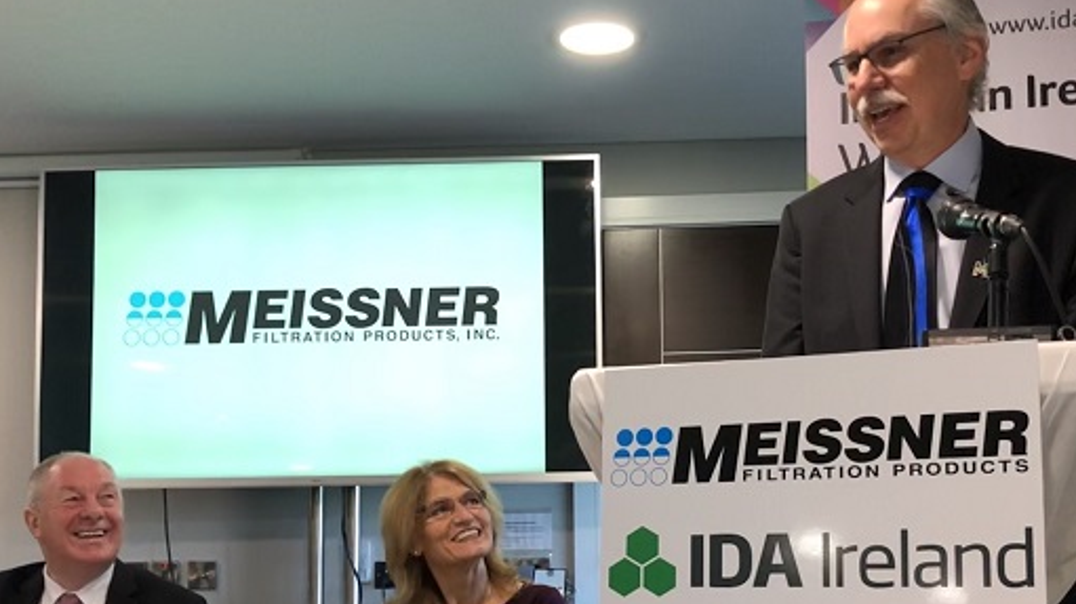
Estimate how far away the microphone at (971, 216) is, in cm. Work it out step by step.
Edge pixels: (931, 197), (1019, 236)
Physical size across the line of sight: about 10.7 cm
Size in pixels = sqrt((1019 - 931)^2 + (236 - 197)^2) = 96 px
Focal length: about 1290 px
Distance from the camera = focal length * physical size / size in pixels = 1290 * 10.7 / 96 = 143.8 cm
